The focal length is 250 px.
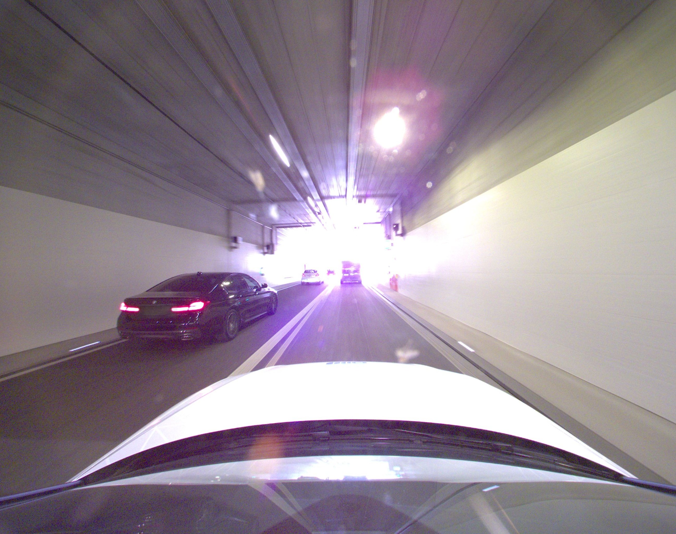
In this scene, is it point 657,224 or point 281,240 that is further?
point 281,240

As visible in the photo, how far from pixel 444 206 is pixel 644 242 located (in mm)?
5116

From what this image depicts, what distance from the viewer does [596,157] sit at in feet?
9.78

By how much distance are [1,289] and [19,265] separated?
51cm

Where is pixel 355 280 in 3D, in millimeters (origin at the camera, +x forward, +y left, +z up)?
(22863, -1156, -1314)

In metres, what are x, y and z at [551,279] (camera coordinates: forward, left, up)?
(3.68, -3.03, -0.20)

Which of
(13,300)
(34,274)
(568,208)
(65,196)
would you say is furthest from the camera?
(65,196)

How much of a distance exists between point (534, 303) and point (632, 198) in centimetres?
192

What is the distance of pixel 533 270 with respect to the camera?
13.2 ft

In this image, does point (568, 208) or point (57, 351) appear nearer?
point (568, 208)

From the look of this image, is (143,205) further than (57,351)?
Yes

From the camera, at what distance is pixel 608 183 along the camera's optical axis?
9.33 ft

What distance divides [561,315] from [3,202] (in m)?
9.37

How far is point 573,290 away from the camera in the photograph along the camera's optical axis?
3.34 m

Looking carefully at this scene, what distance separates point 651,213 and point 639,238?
25 centimetres

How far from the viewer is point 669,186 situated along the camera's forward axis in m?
2.32

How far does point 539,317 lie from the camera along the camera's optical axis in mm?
3952

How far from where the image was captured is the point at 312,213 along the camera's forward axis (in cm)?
1569

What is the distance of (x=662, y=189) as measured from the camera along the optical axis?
2.36m

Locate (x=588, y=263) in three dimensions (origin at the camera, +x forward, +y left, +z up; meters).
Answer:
(3.11, -3.03, 0.02)

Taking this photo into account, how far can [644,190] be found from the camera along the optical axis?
2516 mm

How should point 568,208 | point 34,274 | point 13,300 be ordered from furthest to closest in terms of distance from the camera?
point 34,274, point 13,300, point 568,208

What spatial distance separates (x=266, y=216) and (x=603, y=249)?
1621 centimetres
